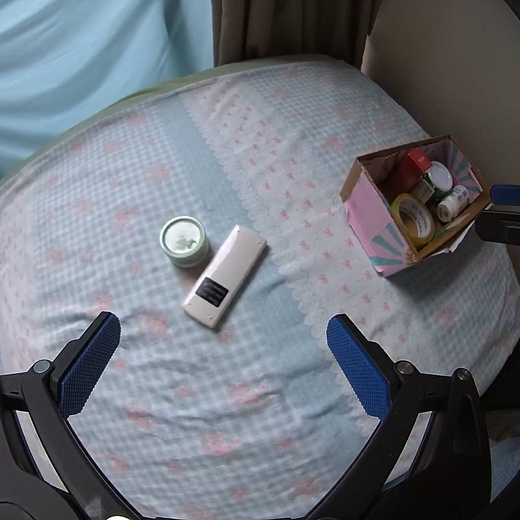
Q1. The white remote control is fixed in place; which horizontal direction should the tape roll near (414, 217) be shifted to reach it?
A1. left

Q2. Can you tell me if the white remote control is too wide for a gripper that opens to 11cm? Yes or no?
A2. no

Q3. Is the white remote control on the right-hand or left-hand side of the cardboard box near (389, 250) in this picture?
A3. left

